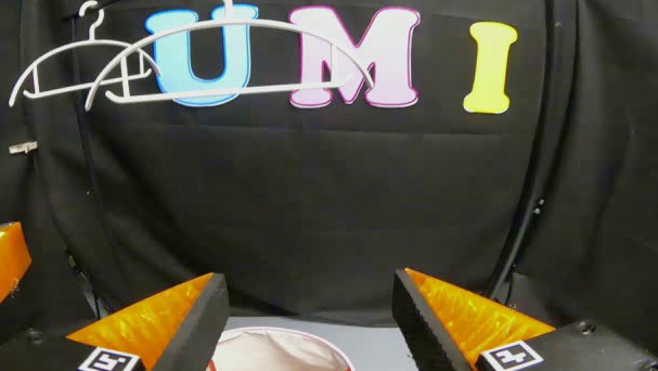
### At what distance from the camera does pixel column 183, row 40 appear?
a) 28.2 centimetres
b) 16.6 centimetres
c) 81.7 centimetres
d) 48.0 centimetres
c) 81.7 centimetres

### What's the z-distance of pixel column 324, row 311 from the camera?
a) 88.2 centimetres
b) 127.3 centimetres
b) 127.3 centimetres

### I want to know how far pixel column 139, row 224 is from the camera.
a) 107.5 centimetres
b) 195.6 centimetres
a) 107.5 centimetres

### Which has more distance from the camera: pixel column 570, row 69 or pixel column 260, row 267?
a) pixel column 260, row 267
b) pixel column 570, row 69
a) pixel column 260, row 267

